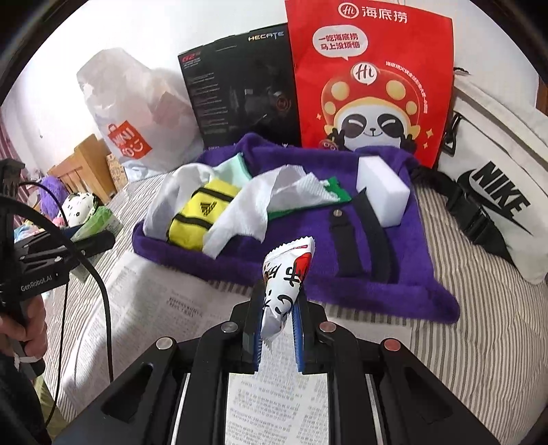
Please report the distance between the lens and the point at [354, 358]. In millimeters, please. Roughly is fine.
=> 60
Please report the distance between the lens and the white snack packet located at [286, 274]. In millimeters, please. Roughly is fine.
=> 104
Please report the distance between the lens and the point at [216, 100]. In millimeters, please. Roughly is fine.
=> 313
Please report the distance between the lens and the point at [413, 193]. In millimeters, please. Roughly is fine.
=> 211
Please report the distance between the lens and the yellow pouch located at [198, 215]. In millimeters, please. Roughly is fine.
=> 227
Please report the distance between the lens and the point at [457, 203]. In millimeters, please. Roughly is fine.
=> 210
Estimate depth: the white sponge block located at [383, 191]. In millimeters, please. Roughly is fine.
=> 197
